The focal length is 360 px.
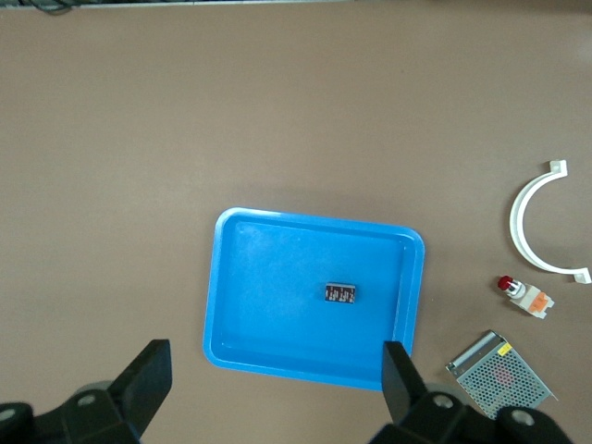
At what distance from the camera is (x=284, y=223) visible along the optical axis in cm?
57.9

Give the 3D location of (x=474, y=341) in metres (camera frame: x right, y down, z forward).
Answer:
(0.291, 0.191, 0.588)

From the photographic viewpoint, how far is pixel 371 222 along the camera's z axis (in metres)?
0.592

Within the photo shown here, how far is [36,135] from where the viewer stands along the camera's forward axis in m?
0.619

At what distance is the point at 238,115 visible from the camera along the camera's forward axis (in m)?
0.599

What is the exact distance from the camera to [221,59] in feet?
1.962

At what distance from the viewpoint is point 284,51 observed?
592 millimetres

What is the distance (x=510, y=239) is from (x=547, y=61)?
0.290m

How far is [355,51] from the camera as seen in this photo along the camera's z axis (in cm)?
58.6

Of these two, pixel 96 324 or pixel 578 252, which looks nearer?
pixel 578 252

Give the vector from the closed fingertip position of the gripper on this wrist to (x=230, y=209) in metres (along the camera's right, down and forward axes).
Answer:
(-0.099, -0.089, 0.413)

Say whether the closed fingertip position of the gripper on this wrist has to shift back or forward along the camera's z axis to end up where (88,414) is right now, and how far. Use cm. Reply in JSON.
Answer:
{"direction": "back", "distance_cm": 6.6}

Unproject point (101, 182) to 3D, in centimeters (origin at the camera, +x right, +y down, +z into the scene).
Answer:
(-34.1, -7.5, 61.4)

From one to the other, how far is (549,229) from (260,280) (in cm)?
48.0

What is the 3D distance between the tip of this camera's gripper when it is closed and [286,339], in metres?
0.456

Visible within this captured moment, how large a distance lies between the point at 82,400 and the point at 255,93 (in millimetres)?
563

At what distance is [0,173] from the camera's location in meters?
0.623

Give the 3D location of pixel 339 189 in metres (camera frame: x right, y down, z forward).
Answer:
(0.066, -0.061, 0.593)

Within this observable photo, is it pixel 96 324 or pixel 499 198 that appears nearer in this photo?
pixel 499 198

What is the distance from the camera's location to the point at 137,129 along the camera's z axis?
60.9cm

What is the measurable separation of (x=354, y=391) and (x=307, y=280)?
204mm

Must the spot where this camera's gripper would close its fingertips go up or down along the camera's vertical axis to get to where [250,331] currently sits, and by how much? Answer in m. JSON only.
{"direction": "down", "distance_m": 0.116}

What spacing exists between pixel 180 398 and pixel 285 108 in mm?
526

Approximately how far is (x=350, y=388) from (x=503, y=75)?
57.2 cm
